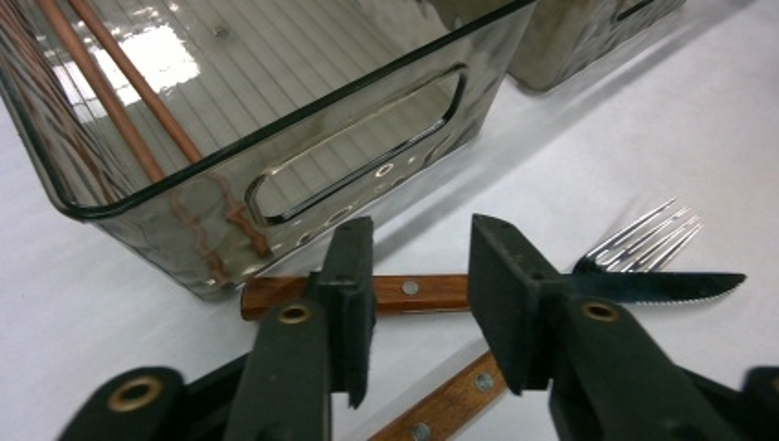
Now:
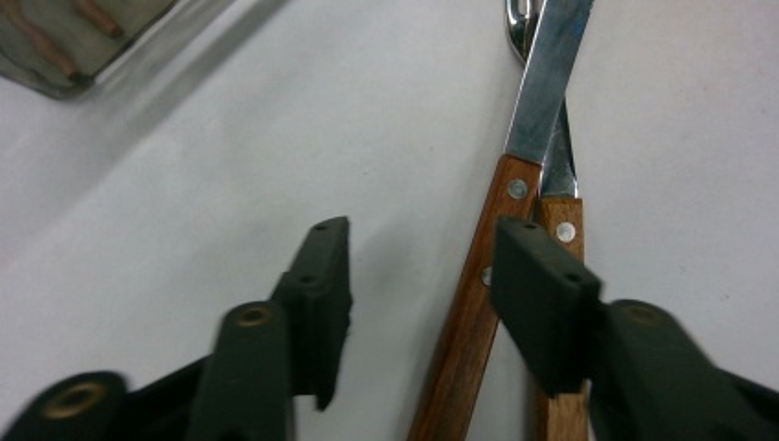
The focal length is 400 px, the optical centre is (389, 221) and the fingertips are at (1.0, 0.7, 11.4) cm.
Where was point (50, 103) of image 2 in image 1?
[193, 300]
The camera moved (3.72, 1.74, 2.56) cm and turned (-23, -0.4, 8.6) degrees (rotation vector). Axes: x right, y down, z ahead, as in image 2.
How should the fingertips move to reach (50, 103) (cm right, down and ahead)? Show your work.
In image 1: (193, 300)
Lens distortion: small
Without the rotation = (193, 300) rotated by (23, 0.4, -8.6) degrees = (201, 166)
Disparity in x = 201 - 50 = 151 px
Pixels from centre = 201 - 389 = -188 px
Depth = (focal length × move right - pixels from centre × move ahead) / disparity = (400 × 3.72 - (-188) × 2.56) / 151 = (1488 - (-481.28)) / 151 = 1969.28 / 151 = 13.0 cm
Right of the camera = (x - centre x) × depth / focal length = (50 - 389) × 13.0 / 400 = -11.0 cm
Down from the camera = (y - centre y) × depth / focal length = (103 - 221) × 13.0 / 400 = -3.8 cm
Offset = (right, down, depth) - fingertips = (-11.0, -3.8, 13.0) - (1.0, 0.7, 11.4) = (-12.0, -4.5, 1.6) cm
If I closed now, would that point be between the fingertips? no
